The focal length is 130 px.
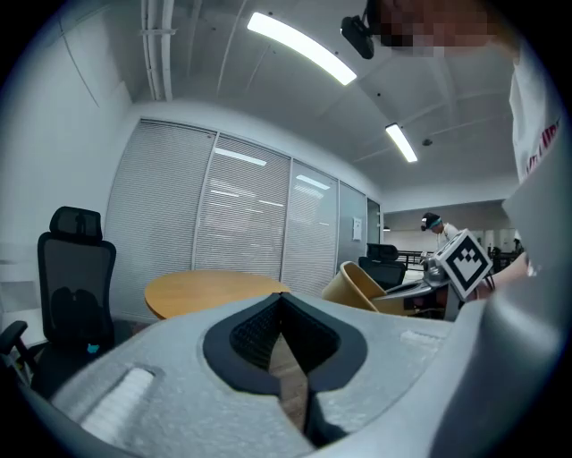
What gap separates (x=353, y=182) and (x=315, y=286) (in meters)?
2.345

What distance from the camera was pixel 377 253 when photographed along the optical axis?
1.137 metres

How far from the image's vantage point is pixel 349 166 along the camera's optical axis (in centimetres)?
273.6

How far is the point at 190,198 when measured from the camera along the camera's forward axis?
1.270m

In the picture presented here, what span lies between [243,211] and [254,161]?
2.275ft

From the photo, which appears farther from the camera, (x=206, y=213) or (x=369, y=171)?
(x=369, y=171)

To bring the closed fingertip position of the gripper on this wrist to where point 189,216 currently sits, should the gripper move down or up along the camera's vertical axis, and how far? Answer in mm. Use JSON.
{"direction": "up", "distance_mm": 178}

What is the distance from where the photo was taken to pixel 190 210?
4.157 feet

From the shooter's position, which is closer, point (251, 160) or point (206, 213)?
point (206, 213)

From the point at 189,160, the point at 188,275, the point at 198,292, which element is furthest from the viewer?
the point at 189,160

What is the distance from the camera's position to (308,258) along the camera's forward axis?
201.7 cm

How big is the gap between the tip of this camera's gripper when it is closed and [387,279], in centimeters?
136.8

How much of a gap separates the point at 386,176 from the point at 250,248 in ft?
14.805

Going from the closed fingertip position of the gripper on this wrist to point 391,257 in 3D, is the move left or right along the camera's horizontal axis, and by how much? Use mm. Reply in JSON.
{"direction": "right", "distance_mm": 969}

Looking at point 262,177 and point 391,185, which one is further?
point 391,185

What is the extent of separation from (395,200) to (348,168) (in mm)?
1981

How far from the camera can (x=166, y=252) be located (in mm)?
1118

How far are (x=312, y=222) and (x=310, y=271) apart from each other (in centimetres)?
77.1

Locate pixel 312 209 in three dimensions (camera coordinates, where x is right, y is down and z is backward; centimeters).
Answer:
(41.6, -28.3, -209.5)

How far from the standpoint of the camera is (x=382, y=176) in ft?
11.893

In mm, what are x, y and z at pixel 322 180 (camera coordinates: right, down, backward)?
(635, -834, -2253)

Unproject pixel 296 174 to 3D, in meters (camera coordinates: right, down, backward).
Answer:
(0.157, -0.808, -1.976)

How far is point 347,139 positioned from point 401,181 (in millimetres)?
2149

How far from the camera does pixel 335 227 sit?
7.722 ft

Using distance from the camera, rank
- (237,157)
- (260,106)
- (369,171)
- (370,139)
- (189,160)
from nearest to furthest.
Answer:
1. (189,160)
2. (237,157)
3. (260,106)
4. (370,139)
5. (369,171)

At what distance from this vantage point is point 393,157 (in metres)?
2.903

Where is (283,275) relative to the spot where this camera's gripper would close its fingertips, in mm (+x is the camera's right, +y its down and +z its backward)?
(-39, 611, -1678)
